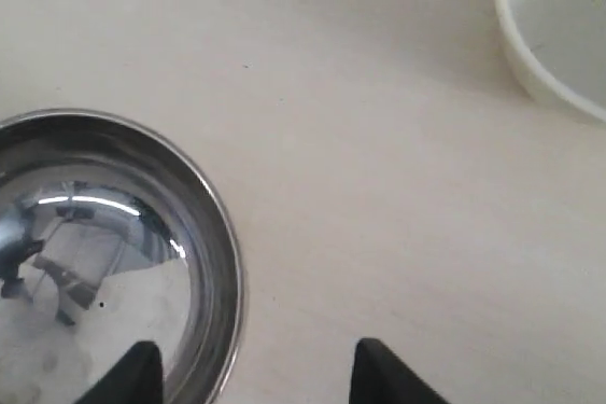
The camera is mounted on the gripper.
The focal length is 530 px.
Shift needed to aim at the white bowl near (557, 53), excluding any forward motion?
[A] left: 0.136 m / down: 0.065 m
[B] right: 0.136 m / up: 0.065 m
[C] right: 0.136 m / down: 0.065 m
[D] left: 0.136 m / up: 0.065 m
B
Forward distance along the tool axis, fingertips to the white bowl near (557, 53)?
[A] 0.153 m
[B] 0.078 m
A
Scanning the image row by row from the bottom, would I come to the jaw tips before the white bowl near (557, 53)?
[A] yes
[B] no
A
